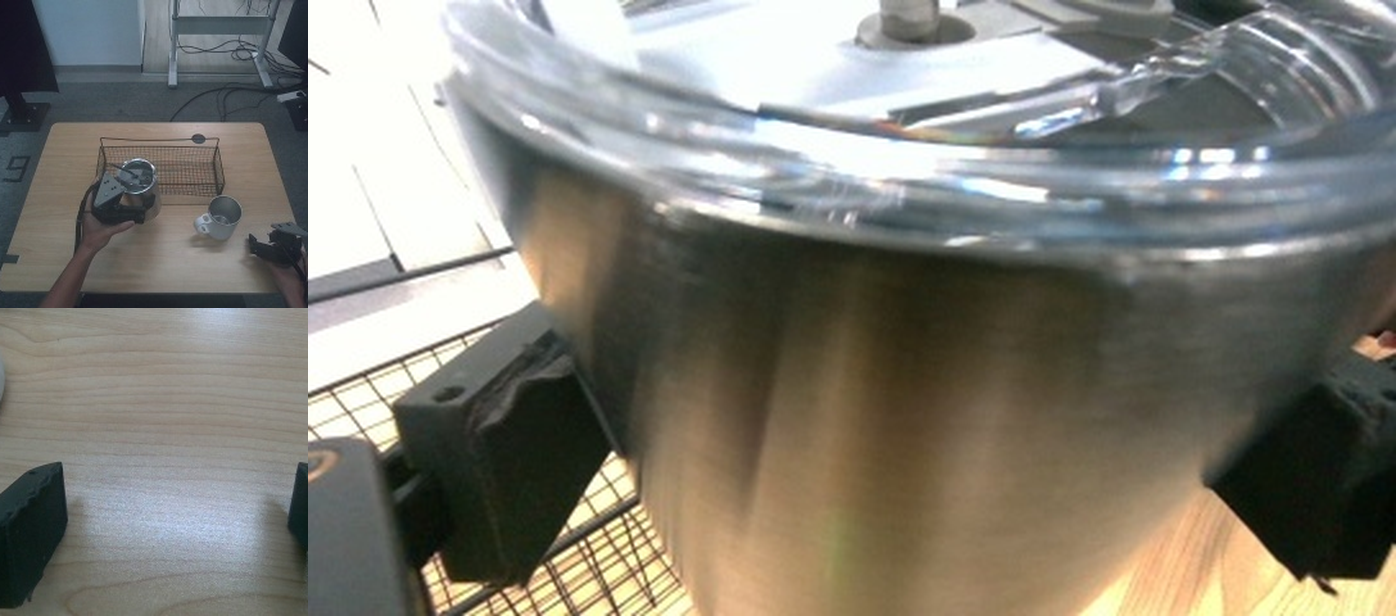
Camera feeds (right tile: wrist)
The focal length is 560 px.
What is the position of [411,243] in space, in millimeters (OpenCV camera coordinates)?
(-1213, -182, 1520)

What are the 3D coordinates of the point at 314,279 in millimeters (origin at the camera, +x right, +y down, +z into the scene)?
(-1358, -76, 1397)

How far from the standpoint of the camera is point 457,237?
5.044ft

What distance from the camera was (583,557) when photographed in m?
0.258

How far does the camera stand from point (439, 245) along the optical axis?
4.948 ft

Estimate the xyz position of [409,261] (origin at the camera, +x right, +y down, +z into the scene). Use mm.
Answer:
(-1163, -126, 1449)

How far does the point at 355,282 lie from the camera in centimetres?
139.4

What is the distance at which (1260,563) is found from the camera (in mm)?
258

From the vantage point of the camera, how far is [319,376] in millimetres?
356

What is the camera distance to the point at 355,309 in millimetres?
1345

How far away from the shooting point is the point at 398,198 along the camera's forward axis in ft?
5.566

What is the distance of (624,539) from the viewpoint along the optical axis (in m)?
0.264
